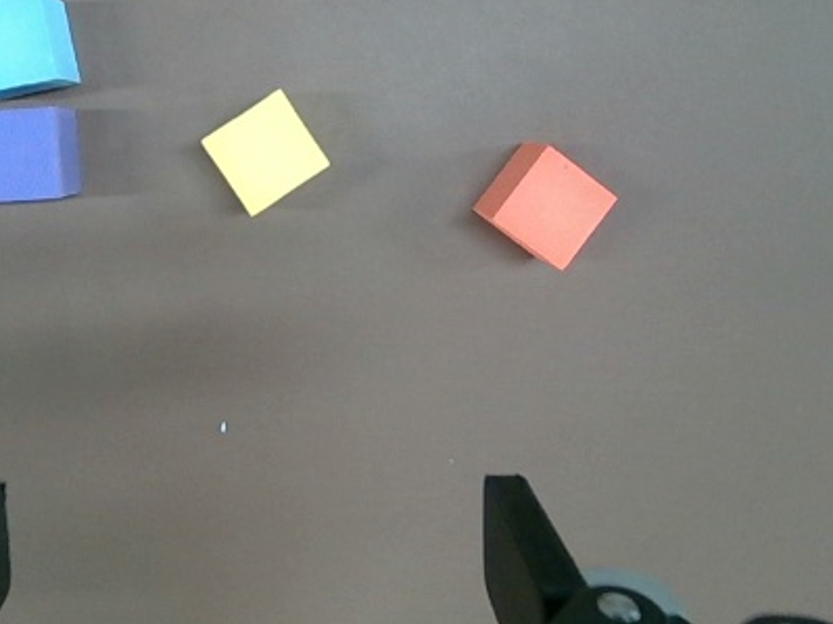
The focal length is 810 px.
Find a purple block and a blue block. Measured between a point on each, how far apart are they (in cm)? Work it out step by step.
Purple block: pixel (24, 151), depth ≈ 52.5 cm
Blue block: pixel (13, 38), depth ≈ 52.0 cm
Gap across the image ≈ 7.3 cm
Depth gap = 52.5 - 52.0 = 0.5 cm
Straight-line distance = sqrt(gap across the image^2 + depth gap^2) = sqrt(7.3^2 + 0.5^2) = 7.3 cm
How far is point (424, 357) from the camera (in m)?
0.598
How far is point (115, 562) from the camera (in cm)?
61.0
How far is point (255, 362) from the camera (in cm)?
59.8
